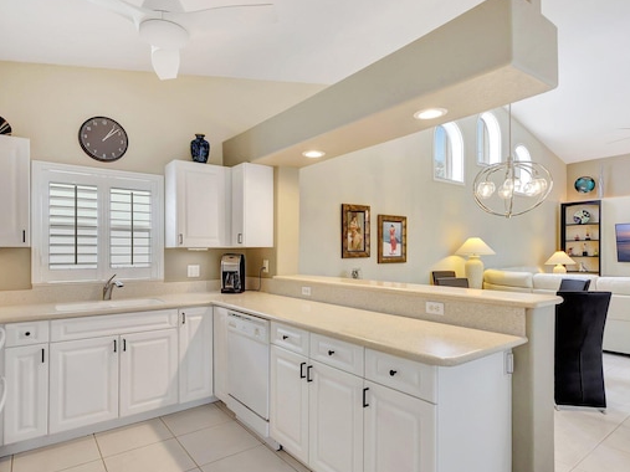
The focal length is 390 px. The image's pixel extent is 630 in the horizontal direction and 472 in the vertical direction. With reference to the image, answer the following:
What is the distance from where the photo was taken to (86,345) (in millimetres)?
2771

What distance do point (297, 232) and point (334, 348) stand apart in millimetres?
2023

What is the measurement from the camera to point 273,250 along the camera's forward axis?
12.9ft

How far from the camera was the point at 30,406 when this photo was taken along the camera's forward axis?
8.43 feet

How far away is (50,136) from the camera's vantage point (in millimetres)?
3194

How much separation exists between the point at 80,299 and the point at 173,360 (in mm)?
983

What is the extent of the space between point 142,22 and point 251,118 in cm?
234

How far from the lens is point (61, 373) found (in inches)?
105

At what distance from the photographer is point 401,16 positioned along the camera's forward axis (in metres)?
3.16

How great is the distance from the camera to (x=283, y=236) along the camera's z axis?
394 cm

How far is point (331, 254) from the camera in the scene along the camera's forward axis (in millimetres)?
4790

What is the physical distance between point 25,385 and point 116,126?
2.21m

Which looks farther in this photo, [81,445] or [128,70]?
[128,70]

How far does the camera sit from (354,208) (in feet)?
16.5

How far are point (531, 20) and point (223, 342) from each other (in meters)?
2.92

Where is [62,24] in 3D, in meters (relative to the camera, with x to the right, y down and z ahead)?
(-1.72, -1.44, 2.63)

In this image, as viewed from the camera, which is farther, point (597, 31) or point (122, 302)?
point (597, 31)

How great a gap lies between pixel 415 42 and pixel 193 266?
288cm

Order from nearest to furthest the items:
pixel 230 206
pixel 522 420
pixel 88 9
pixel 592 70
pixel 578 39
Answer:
pixel 522 420, pixel 88 9, pixel 230 206, pixel 578 39, pixel 592 70

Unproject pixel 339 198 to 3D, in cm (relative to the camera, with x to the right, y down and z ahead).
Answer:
(30, -47, 490)

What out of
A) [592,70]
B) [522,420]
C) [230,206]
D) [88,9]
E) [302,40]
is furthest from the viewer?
[592,70]

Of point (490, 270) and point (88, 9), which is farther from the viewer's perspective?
point (490, 270)

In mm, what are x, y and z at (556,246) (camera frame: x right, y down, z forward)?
(5378, 239, 8909)
